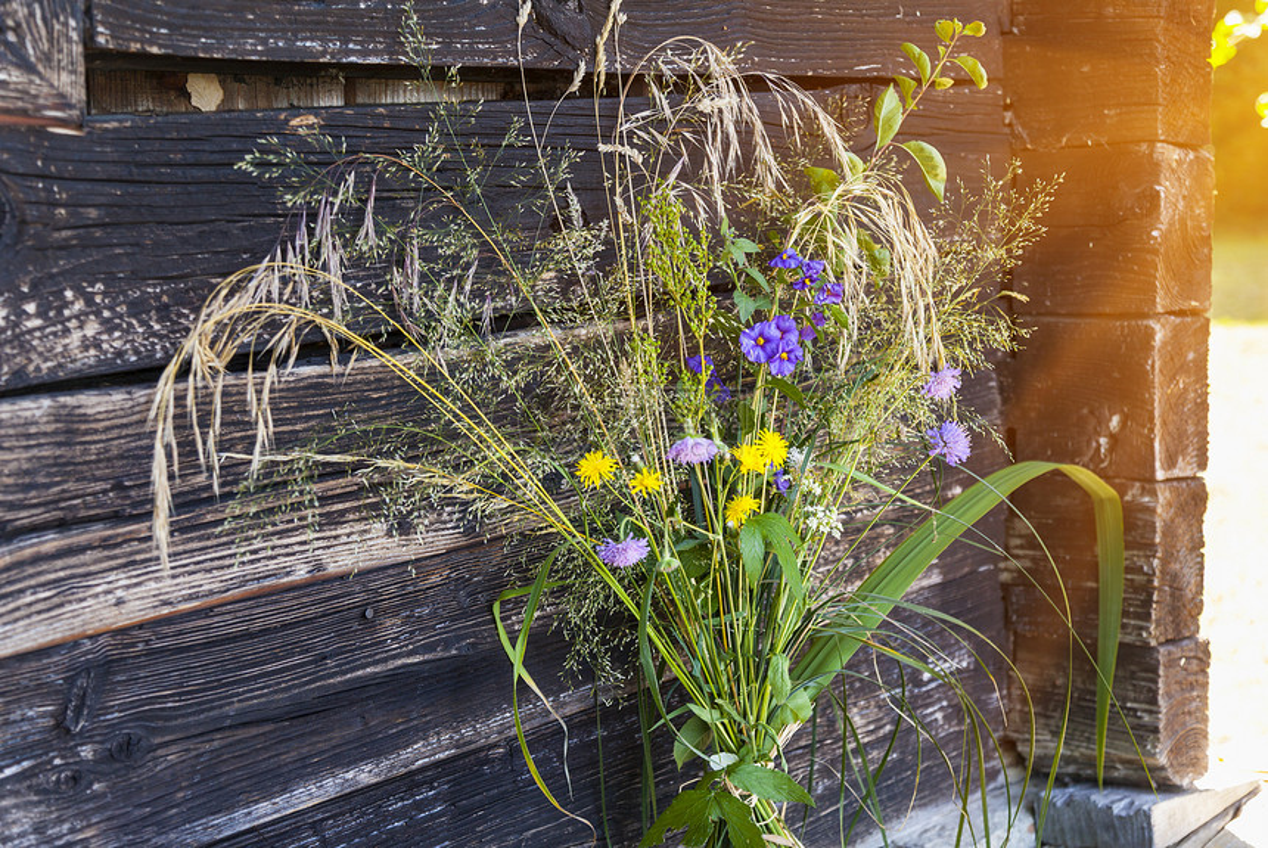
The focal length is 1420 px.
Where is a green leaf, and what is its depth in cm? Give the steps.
Pixel: (770, 785)
Opposite edges: (730, 773), (813, 798)
Size in pixels = √((813 − 730)² + (798 − 773)²) = 87 px
Real size ≈ 6.1 cm
Distance from the camera = focal length × real size / size in pixels = 1420 × 6.1 / 87 = 99.6 cm
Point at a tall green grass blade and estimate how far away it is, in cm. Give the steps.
Pixel: (950, 533)
Opposite edges: (793, 671), (1121, 547)
Size in pixels = √((1121 − 793)² + (671 − 547)²) = 351 px
Real size ≈ 29.3 cm
Distance from the camera = focal length × real size / size in pixels = 1420 × 29.3 / 351 = 118.5 cm
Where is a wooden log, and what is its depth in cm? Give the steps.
Pixel: (1112, 395)
Opposite edges: (1004, 390), (1205, 401)
Size in pixels = √((1205 − 1004)² + (401 − 390)²) = 201 px
Real size ≈ 19.8 cm
Distance from the camera = focal length × real size / size in pixels = 1420 × 19.8 / 201 = 139.9 cm
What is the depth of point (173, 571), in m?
0.98
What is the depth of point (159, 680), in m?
0.98
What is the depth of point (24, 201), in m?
0.92
